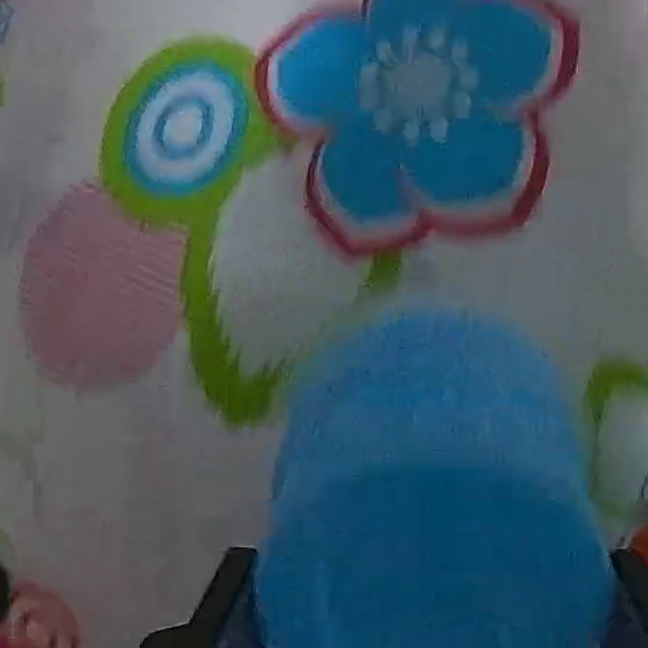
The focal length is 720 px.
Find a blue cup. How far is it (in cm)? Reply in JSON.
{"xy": [434, 577], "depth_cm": 9.6}
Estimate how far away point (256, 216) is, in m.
0.19
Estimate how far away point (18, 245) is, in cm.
19.0
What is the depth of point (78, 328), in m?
0.19
